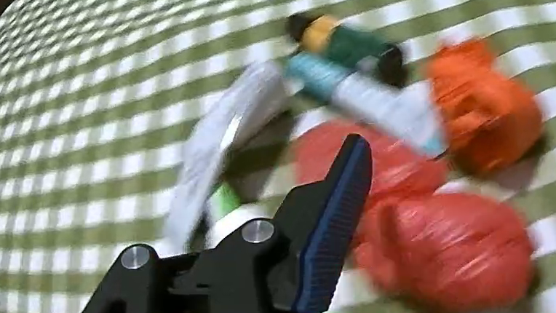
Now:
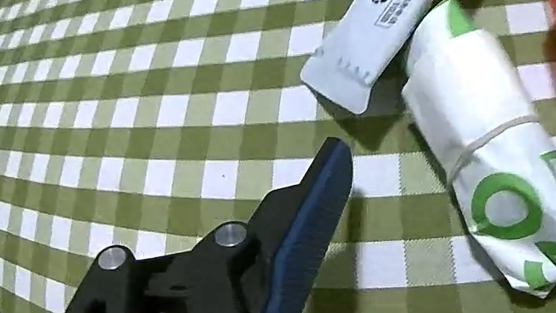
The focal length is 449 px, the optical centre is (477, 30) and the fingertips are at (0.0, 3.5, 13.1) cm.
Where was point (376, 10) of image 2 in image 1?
[187, 186]
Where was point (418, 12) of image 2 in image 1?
[208, 190]
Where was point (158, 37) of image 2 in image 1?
[75, 199]
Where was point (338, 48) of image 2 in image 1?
[173, 214]
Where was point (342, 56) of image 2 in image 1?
[173, 221]
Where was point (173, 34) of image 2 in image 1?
[84, 197]
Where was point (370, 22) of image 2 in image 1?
[184, 196]
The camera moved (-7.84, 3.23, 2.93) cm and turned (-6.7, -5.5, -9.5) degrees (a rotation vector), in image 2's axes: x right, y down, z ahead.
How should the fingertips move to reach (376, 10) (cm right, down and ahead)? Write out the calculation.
Match in image 1: (187, 186)
Lens distortion: too large to triangulate
Depth ≈ 14.0 cm
Right of the camera = (x - centre x) · depth / focal length = (376 - 477) · 14.0 / 449 = -3.1 cm
Down from the camera = (y - centre y) · depth / focal length = (10 - 30) · 14.0 / 449 = -0.6 cm
Offset = (right, down, depth) - fingertips = (-3.1, -0.6, 14.0) - (0.0, 3.5, 13.1) = (-3.1, -4.1, 0.9) cm
Between the fingers? no
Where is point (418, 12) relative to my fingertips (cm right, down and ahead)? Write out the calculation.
Match in image 1: (208, 190)
Lens distortion: too large to triangulate
Depth ≈ 13.6 cm
Right of the camera = (x - centre x) · depth / focal length = (418 - 477) · 13.6 / 449 = -1.8 cm
Down from the camera = (y - centre y) · depth / focal length = (12 - 30) · 13.6 / 449 = -0.5 cm
Offset = (right, down, depth) - fingertips = (-1.8, -0.5, 13.6) - (0.0, 3.5, 13.1) = (-1.8, -4.0, 0.5) cm
Between the fingers? no
